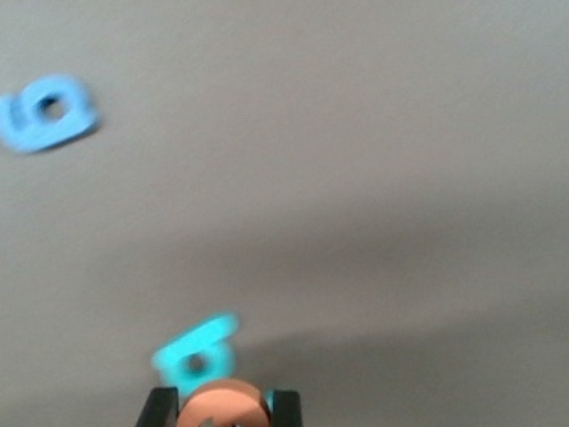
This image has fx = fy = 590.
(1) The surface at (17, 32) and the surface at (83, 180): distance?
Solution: 0.061 meters
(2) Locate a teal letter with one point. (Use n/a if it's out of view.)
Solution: (197, 351)
